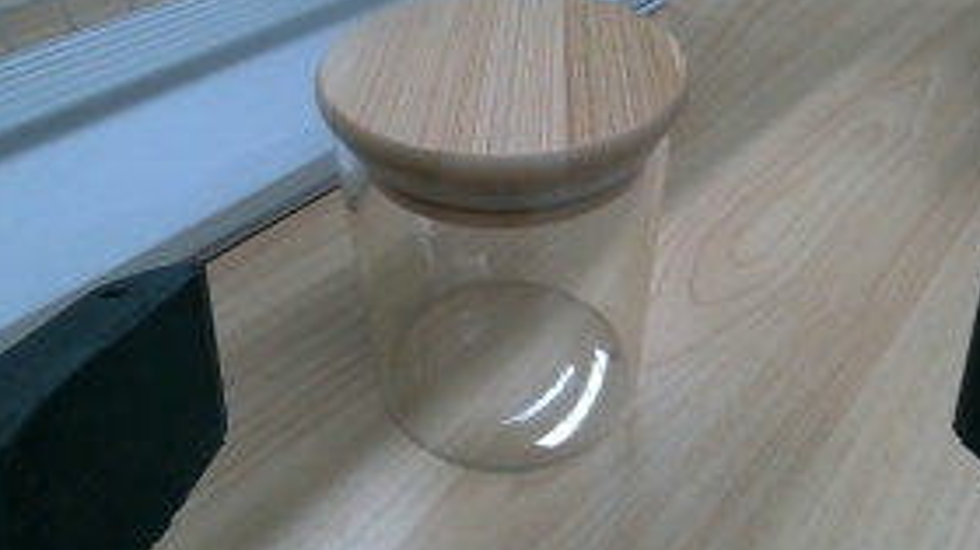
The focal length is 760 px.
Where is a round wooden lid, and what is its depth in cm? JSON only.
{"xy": [502, 75], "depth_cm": 13.3}
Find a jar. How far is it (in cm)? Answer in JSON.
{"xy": [505, 289], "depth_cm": 13.5}
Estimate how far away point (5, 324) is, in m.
0.19
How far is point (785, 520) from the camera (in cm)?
16.1
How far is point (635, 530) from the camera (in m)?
0.16
